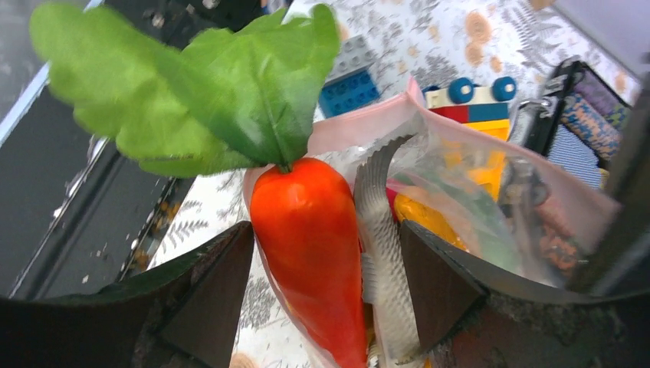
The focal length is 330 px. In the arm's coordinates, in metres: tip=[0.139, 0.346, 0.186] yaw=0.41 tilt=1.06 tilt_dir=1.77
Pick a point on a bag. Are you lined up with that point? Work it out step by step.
Bag: at (588, 216)
Going straight down, the gripper lands at: (326, 228)
Offset right in the picture: about 0.046 m
Offset up in the picture: about 0.002 m
Picture right, in the arm's axes = (cos(yaw), sin(yaw)) = (cos(0.41), sin(0.41)) = (0.917, 0.399)
Picture up, in the arm's axes = (-sin(yaw), cos(yaw)) = (-0.399, 0.917)
Move = offset right * picture right + offset up * picture up = 0.046 * (0.917, 0.399) + 0.002 * (-0.399, 0.917) = (0.041, 0.020) m
Target = tip + move = (0.139, 0.346) + (0.041, 0.020) = (0.180, 0.366) m
Length of the move = sqrt(0.041^2 + 0.020^2) = 0.046 m
Lined up (within 0.02 m)? 0.046 >= 0.02, so no
